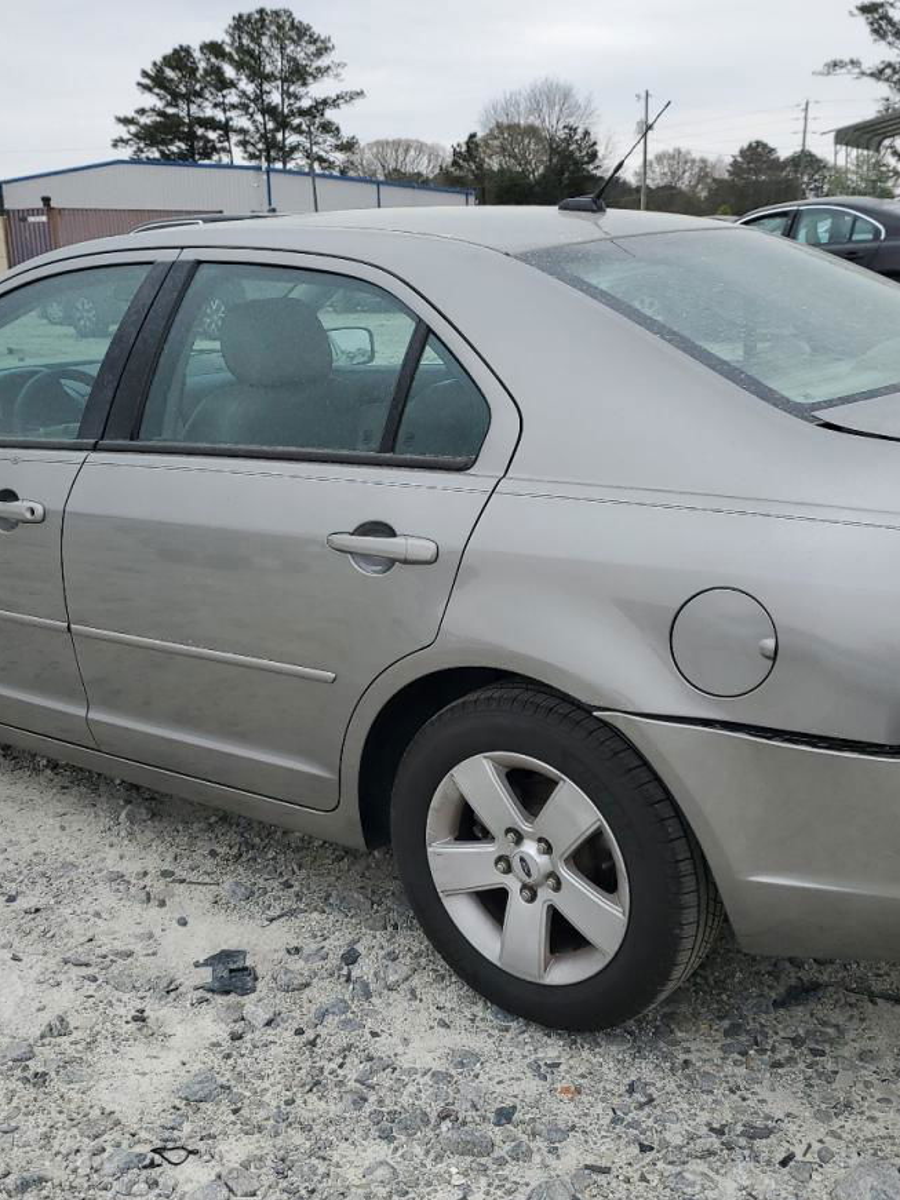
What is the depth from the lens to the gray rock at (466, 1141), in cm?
247.3
